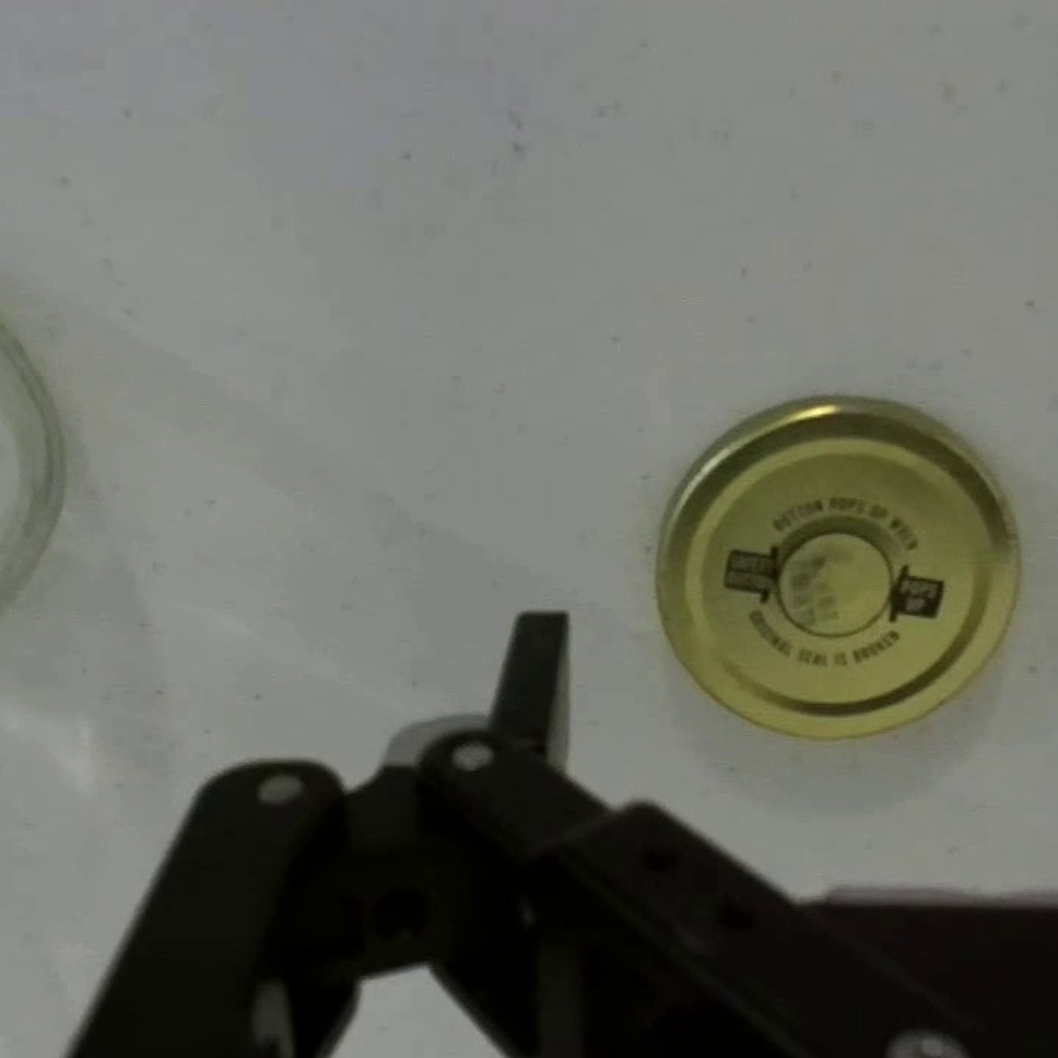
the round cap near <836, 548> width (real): 6.5 cm
